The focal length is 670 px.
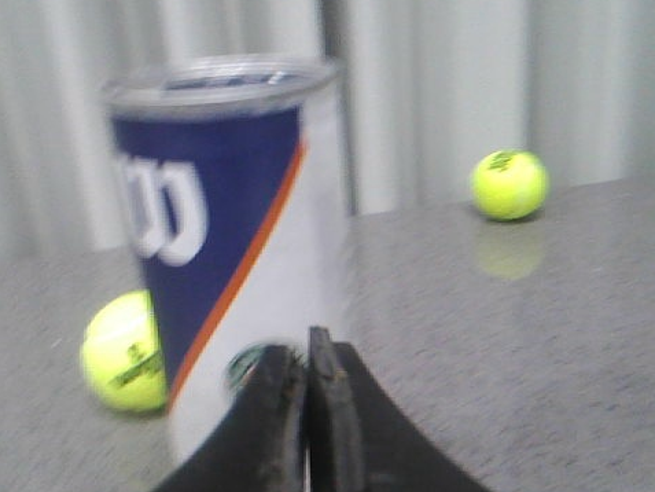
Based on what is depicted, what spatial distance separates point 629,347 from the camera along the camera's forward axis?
17.02 inches

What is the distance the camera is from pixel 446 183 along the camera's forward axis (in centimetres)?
73.8

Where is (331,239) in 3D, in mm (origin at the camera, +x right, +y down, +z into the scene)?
(1, -2, 205)

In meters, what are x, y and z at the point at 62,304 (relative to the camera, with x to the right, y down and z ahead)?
(-0.214, 0.047, 0.541)

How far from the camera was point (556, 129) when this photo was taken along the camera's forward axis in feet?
2.498

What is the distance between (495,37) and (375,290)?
306 millimetres

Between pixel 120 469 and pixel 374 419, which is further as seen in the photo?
pixel 120 469

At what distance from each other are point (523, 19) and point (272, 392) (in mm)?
642

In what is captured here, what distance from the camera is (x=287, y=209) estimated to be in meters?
0.190

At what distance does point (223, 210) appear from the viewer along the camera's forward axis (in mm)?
186

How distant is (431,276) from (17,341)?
1.046 ft

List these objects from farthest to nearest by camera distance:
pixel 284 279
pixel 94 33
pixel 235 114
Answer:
1. pixel 94 33
2. pixel 284 279
3. pixel 235 114

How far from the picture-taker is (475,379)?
1.345 feet

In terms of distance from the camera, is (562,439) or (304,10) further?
(304,10)

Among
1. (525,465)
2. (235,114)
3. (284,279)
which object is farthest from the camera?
(525,465)

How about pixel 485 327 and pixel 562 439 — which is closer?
pixel 562 439

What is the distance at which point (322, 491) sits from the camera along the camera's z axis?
0.331 ft

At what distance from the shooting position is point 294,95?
0.180 meters

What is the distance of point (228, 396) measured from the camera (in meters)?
0.211

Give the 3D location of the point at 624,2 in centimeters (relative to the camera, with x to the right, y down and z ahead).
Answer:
(30.0, -24.7, 69.4)

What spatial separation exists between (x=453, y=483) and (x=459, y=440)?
0.299 meters

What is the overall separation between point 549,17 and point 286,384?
69.0 cm

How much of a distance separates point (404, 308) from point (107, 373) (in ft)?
0.722
